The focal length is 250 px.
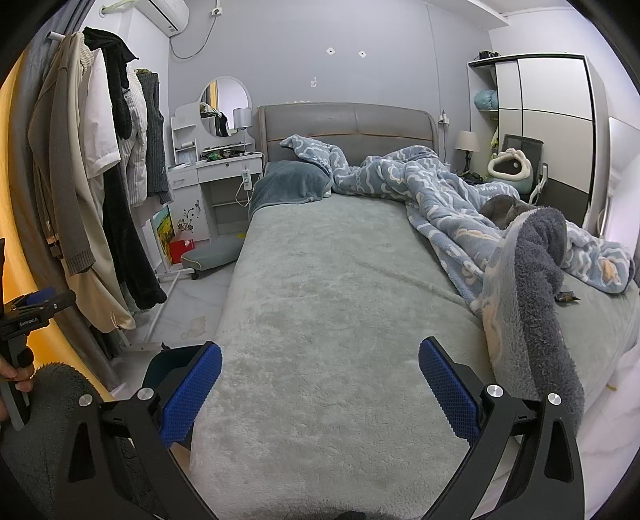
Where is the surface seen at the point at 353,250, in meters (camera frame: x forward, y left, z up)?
(0.625, -0.087, 0.048)

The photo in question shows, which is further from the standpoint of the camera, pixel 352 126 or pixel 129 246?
pixel 352 126

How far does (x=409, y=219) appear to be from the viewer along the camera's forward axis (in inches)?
32.03

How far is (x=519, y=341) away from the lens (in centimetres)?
19.9

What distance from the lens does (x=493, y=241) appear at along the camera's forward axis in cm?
41.5

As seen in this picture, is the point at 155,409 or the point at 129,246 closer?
the point at 155,409

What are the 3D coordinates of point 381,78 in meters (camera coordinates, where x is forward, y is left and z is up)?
(1.677, -0.560, 1.727)

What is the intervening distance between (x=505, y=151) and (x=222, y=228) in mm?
2555

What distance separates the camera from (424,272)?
50.9 cm

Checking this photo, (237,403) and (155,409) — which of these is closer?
(155,409)

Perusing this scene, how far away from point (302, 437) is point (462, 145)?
8.639 ft

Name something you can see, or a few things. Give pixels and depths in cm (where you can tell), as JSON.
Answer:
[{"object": "floor scrap", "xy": [195, 326], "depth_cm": 103.8}, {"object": "small dark wrapper", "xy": [568, 296]}]

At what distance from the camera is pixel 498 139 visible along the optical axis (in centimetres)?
176.9

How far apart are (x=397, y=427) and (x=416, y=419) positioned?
0.024 meters

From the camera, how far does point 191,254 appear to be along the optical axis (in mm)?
1452

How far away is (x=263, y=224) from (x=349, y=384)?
712 mm

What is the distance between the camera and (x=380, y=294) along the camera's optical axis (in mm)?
447

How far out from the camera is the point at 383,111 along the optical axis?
5.694 ft
